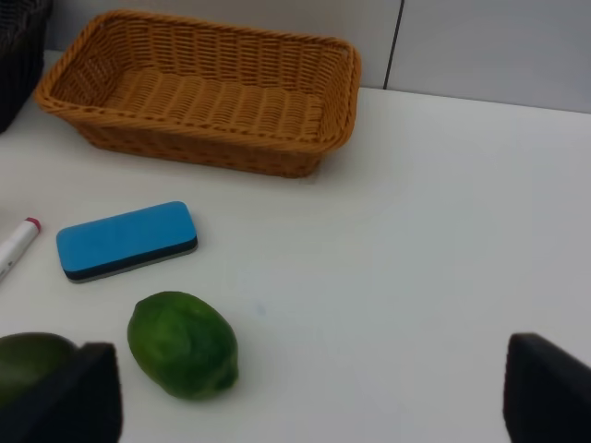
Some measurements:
1. Lateral offset, tool tip to the blue eraser at (126, 242)?
Left: 142 millimetres
2. Is the marker at (28, 228) less than 750 millimetres away from the gripper tips or not? Yes or no?
Yes
3. Is the target, the green fruit at (183, 345), left or right of where the fingers are?
Left
